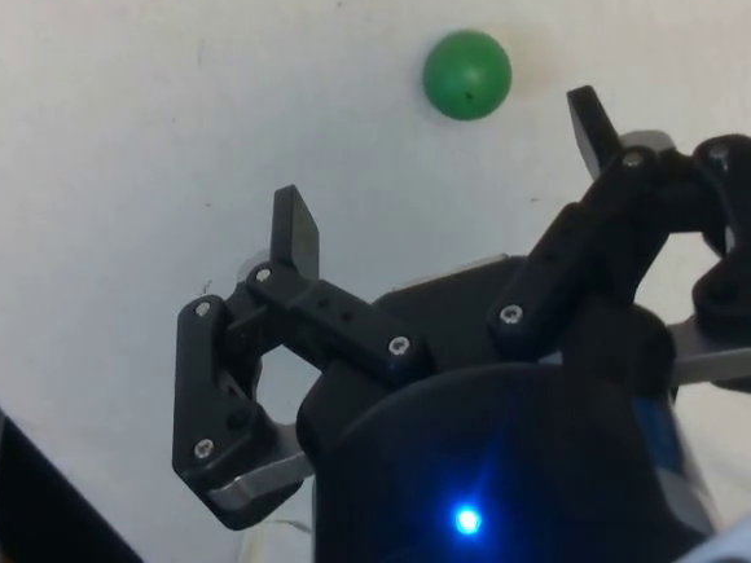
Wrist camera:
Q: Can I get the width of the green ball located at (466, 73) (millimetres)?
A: 44
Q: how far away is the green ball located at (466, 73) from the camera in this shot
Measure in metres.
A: 0.383
